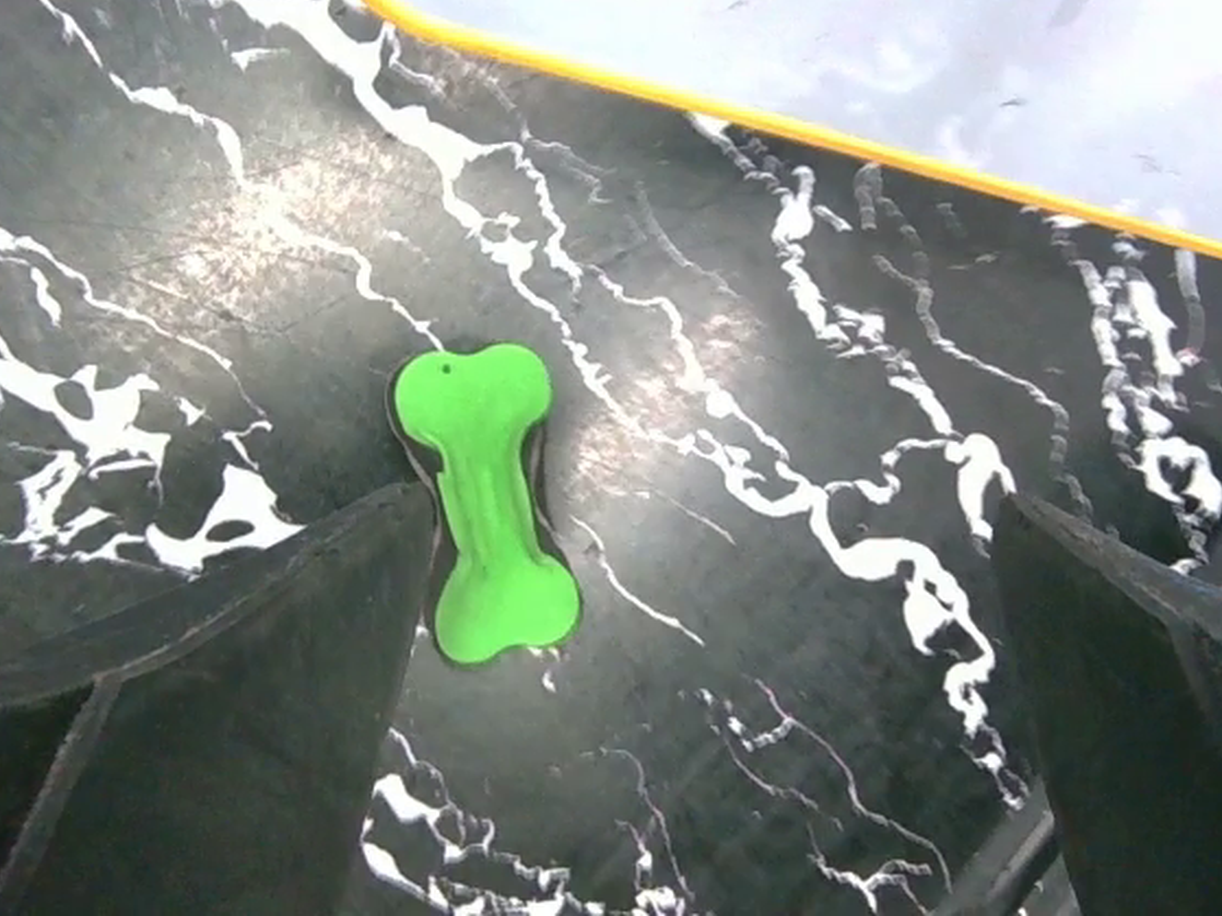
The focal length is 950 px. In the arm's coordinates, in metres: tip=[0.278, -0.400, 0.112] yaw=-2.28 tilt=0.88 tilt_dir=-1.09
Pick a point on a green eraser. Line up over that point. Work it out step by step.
Green eraser: pixel (468, 401)
Going straight down, the gripper lands at: (545, 440)
Offset right in the image ≈ -0.022 m
Offset up in the image ≈ 0.012 m
Image right, in the arm's axes = (cos(yaw), sin(yaw)) = (cos(-2.28), sin(-2.28)) = (-0.651, -0.759)
Image up, in the arm's axes = (-sin(yaw), cos(yaw)) = (0.759, -0.651)
Move = offset right × image right + offset up × image up = -0.022 × (-0.651, -0.759) + 0.012 × (0.759, -0.651) = (0.023, 0.009) m
New position = tip + move = (0.278, -0.400) + (0.023, 0.009) = (0.301, -0.391) m
Length of the move = √(0.023² + 0.009²) = 0.025 m
Lined up already (within 0.02 m)? 0.025 ≥ 0.02, so no
